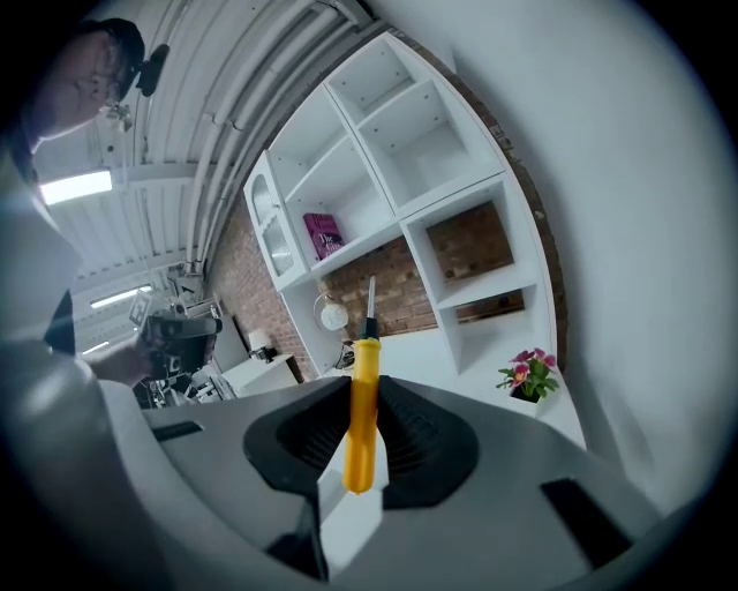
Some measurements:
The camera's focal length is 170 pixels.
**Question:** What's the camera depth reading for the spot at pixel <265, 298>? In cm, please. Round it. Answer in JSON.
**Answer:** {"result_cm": 163}

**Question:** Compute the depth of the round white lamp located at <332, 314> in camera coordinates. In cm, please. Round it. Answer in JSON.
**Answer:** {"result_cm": 82}

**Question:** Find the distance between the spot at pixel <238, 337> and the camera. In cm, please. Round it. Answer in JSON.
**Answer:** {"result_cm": 235}

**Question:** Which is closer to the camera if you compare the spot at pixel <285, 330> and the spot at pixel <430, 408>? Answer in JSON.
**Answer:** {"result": "spot at pixel <430, 408>"}

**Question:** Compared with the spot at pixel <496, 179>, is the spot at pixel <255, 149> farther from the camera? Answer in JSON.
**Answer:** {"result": true}

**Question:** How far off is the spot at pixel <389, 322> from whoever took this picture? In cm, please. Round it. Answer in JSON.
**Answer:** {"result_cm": 95}

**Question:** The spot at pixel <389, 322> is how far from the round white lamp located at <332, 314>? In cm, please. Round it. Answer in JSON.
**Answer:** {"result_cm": 32}

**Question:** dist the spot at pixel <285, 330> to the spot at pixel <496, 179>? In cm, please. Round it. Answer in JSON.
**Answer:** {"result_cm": 182}

